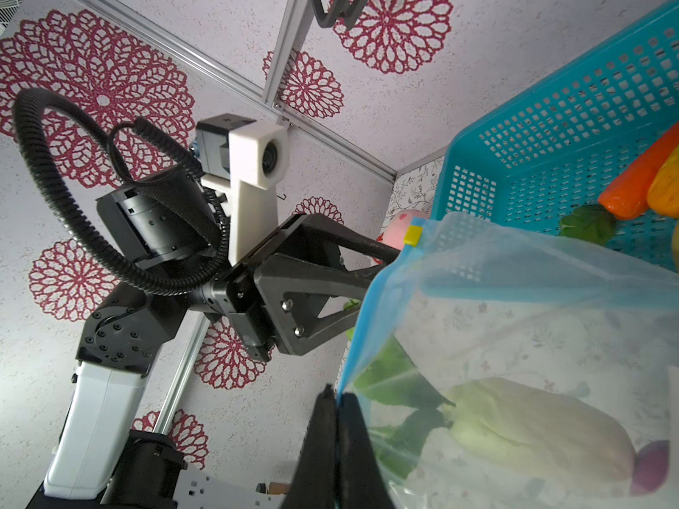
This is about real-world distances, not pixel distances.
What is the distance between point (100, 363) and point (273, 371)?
0.58m

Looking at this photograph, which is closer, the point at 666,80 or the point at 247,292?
the point at 247,292

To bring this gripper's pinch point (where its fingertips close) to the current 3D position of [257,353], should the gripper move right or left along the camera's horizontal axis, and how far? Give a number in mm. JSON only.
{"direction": "left", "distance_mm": 54}

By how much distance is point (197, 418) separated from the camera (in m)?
0.71

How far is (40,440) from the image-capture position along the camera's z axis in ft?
1.97

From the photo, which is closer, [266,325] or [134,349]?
[266,325]

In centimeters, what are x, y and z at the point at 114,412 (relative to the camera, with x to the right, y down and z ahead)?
(-20.9, 13.7, 26.7)

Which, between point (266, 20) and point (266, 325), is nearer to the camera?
point (266, 325)

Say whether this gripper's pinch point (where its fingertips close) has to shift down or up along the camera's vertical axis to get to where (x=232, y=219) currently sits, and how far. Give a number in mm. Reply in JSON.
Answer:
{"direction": "up", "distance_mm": 70}

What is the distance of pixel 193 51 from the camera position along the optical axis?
2.252ft

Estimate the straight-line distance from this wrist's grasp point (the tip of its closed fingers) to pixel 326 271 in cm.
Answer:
8.6

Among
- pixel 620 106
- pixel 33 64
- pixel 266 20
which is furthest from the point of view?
pixel 33 64

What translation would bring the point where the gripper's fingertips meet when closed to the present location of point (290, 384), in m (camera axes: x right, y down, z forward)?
(-0.134, 0.291, 0.705)

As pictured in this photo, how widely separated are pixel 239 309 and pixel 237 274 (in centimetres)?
2.2

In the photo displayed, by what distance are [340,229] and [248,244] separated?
2.58 inches

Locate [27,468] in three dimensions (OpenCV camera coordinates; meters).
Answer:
(-0.640, 0.411, 0.592)

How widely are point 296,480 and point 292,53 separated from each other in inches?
28.04

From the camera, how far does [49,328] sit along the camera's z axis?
1.979ft

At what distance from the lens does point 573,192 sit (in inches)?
14.69

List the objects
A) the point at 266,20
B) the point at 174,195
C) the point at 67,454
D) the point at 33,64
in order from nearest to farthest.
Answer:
the point at 174,195, the point at 67,454, the point at 266,20, the point at 33,64

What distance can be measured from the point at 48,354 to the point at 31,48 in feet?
2.01

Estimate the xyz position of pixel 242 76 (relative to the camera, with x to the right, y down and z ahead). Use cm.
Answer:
(-25.3, -43.4, 72.8)

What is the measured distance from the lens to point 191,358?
2.272 feet

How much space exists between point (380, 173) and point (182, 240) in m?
0.76

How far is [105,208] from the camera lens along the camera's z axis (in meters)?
0.21

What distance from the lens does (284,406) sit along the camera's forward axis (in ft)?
2.61

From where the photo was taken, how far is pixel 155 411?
675 millimetres
